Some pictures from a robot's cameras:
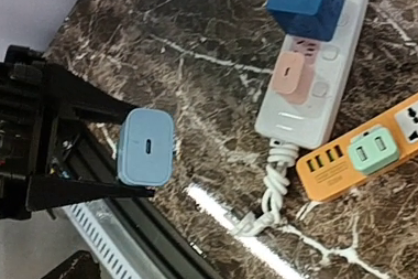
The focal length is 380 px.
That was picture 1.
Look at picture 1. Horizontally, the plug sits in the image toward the right.
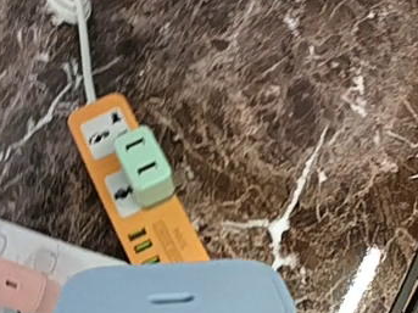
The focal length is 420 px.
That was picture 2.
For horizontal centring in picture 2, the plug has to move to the right.
